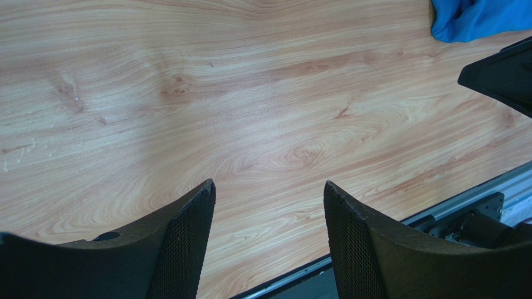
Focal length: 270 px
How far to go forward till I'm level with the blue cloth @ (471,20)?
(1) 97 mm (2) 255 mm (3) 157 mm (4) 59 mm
2
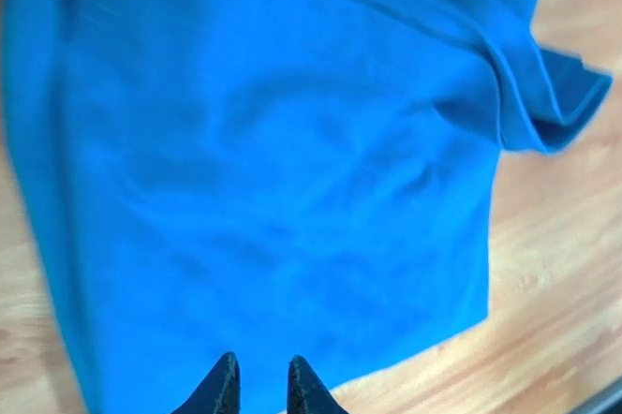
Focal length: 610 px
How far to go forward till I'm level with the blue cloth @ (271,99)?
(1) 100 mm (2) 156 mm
1
